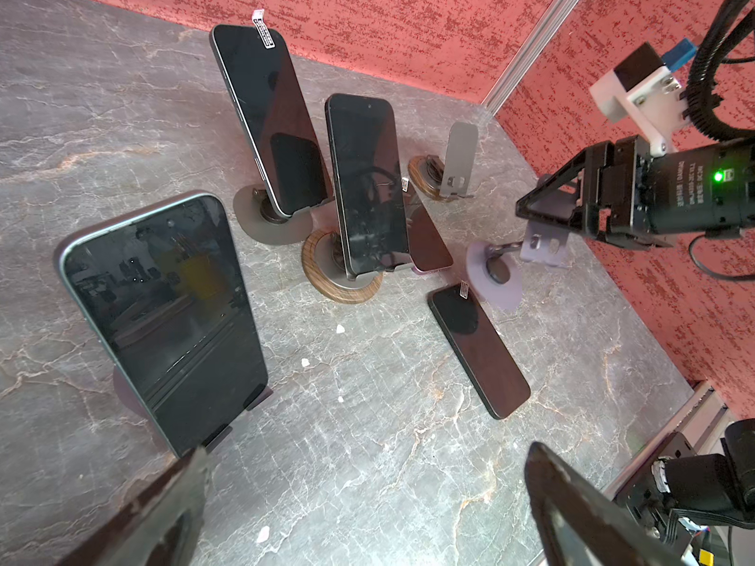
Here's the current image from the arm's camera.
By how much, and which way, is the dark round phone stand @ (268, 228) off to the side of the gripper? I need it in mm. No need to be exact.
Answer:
Left 101 mm
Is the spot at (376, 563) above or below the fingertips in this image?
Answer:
Below
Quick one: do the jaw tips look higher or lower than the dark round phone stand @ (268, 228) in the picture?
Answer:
Lower
